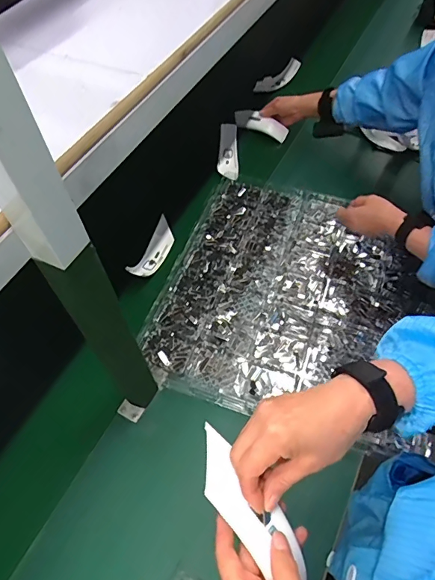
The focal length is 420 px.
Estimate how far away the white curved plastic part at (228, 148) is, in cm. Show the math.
Endpoints: (227, 123), (227, 179)
Actual span ≈ 14.1 cm
Apparent span = 179 − 123 = 56 px
Depth = focal length × actual span ÷ apparent span = 420 × 14.1 ÷ 56 = 105.8 cm
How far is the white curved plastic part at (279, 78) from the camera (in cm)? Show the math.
Endpoints: (254, 93), (300, 62)
Actual span ≈ 16.8 cm
Apparent span = √((300 − 254)² + (93 − 62)²) = 55 px
Depth = focal length × actual span ÷ apparent span = 420 × 16.8 ÷ 55 = 128.3 cm
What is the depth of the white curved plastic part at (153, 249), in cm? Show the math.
Endpoints: (166, 219), (129, 273)
Actual span ≈ 14.0 cm
Apparent span = √((166 − 129)² + (273 − 219)²) = 65 px
Depth = focal length × actual span ÷ apparent span = 420 × 14.0 ÷ 65 = 90.5 cm
